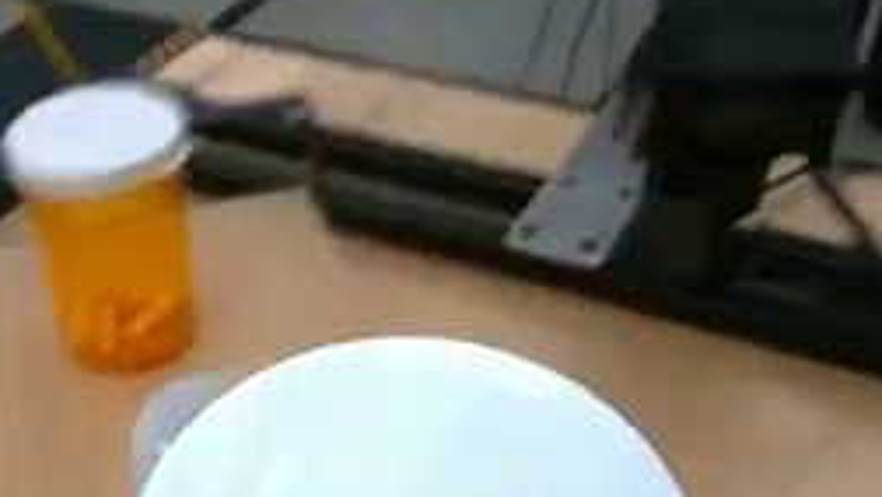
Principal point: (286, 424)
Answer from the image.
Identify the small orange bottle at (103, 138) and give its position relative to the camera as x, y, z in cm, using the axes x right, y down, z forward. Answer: (-4.5, -7.1, 28.2)
